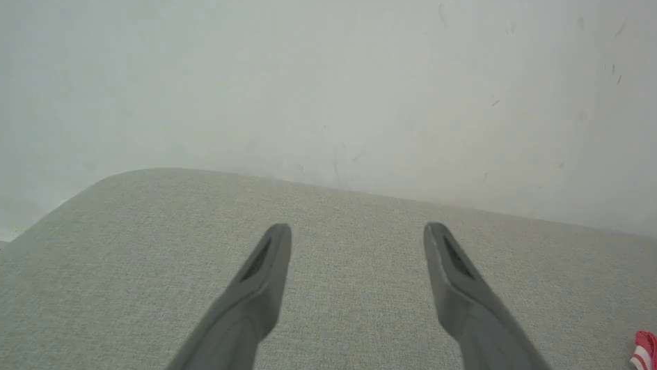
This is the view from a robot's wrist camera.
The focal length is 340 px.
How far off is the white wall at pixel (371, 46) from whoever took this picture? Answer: Roughly 503 millimetres.
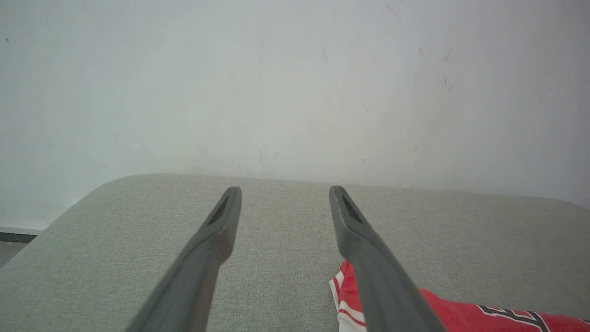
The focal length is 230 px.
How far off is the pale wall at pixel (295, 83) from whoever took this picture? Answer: Roughly 494 millimetres.
